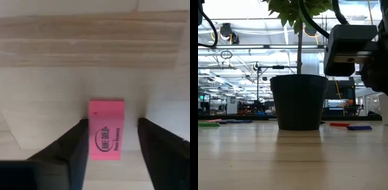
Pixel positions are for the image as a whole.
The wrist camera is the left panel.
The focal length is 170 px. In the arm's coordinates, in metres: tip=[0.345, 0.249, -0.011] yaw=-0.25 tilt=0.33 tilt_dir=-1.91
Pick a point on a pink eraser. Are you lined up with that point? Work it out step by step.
Pink eraser: pixel (106, 126)
Spot straight below the gripper: (113, 124)
Offset right in the picture ≈ -0.005 m
Offset up in the picture ≈ 0.007 m
Picture right, in the arm's axes = (cos(yaw), sin(yaw)) = (cos(-0.25), sin(-0.25)) = (0.969, -0.247)
Picture up, in the arm's axes = (-sin(yaw), cos(yaw)) = (0.247, 0.969)
Move = offset right × picture right + offset up × picture up = -0.005 × (0.969, -0.247) + 0.007 × (0.247, 0.969) = (-0.003, 0.008) m
Target = tip + move = (0.345, 0.249) + (-0.003, 0.008) = (0.342, 0.257) m
Length of the move = √((-0.003)² + 0.008²) = 0.009 m
Lined up (within 0.02 m)? 0.009 < 0.02, so yes
